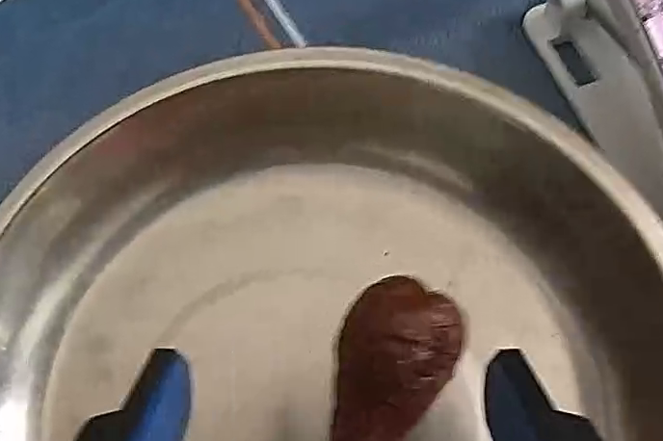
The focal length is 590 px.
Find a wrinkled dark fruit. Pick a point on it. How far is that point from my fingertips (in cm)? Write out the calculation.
Where the fingertips would meet: pixel (338, 372), depth ≈ 12.9 cm
Wrinkled dark fruit: pixel (402, 331), depth ≈ 15.0 cm
Ahead = object depth - fingertip depth = 15.0 - 12.9 = 2.1 cm
Right of the fingertips ≈ 1.7 cm
Down from the fingertips ≈ -0.5 cm
Straight-line distance = √(ahead² + right² + down²) = √(2.1² + 1.7² + (-0.5)²) = 2.7 cm
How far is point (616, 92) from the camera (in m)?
0.197
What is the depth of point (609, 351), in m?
0.161
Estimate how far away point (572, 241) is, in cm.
16.9
